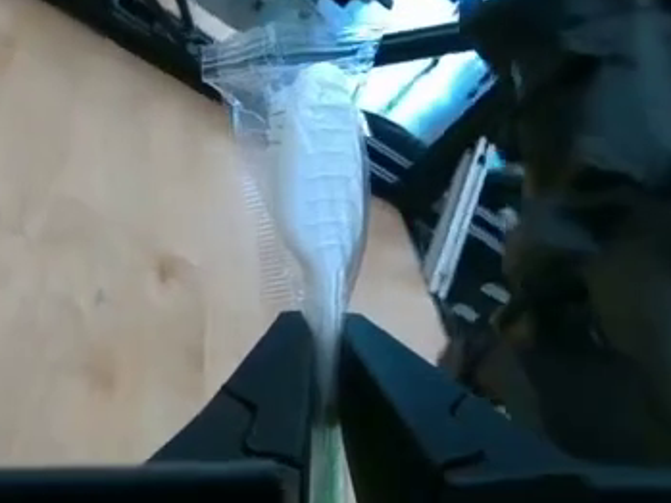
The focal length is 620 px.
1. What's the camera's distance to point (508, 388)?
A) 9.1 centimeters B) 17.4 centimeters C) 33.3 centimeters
B
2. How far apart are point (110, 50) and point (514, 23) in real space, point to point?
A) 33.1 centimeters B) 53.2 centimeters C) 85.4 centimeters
A
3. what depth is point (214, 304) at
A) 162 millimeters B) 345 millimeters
B
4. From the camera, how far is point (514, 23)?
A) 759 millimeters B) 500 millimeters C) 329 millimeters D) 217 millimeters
D
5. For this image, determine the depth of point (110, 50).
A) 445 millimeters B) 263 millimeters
A
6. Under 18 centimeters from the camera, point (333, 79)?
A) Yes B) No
A
